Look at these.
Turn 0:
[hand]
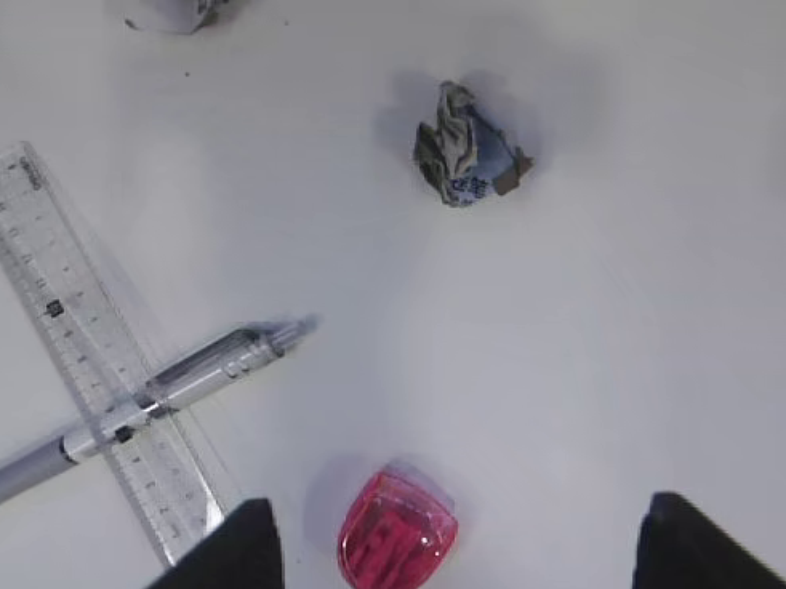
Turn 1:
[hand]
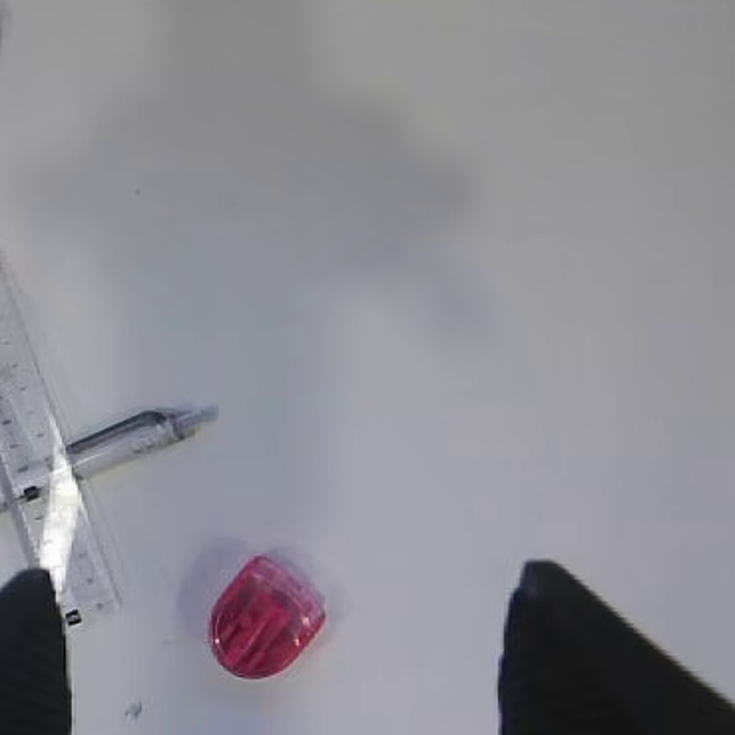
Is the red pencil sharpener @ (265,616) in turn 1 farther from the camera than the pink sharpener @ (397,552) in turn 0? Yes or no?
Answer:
yes
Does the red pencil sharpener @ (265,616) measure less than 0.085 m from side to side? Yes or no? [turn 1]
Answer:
yes
